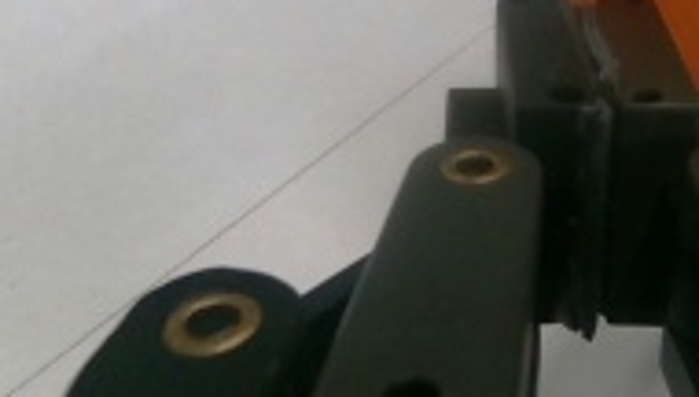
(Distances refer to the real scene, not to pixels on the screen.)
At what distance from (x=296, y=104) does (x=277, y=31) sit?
2.9cm

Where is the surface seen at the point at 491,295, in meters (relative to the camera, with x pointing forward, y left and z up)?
(0.063, -0.011, -0.008)

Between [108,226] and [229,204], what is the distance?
0.032 metres

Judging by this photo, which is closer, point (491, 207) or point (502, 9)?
point (491, 207)

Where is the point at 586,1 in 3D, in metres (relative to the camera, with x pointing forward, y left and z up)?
(0.104, -0.032, 0.027)

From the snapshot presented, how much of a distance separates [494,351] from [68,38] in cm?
22.2

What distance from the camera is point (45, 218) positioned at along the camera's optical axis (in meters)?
0.228

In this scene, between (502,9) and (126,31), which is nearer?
(502,9)

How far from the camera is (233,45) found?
0.265m

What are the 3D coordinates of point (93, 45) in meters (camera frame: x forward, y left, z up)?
(0.253, 0.074, 0.046)

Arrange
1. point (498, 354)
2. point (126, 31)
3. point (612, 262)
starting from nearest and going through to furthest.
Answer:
point (498, 354)
point (612, 262)
point (126, 31)

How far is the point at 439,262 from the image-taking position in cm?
6.8

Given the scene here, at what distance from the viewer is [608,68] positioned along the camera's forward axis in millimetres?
89

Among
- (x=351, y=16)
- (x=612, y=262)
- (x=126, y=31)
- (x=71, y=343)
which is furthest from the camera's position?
(x=351, y=16)

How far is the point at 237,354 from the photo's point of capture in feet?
0.213

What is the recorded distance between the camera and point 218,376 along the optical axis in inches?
2.48

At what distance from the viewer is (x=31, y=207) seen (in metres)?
0.228

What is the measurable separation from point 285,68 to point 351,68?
22 millimetres

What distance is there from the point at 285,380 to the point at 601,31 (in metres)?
0.059

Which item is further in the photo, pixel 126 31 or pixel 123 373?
pixel 126 31

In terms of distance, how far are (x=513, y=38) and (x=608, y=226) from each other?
0.028 m

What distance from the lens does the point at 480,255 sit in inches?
2.68

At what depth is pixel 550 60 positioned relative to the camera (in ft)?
0.307
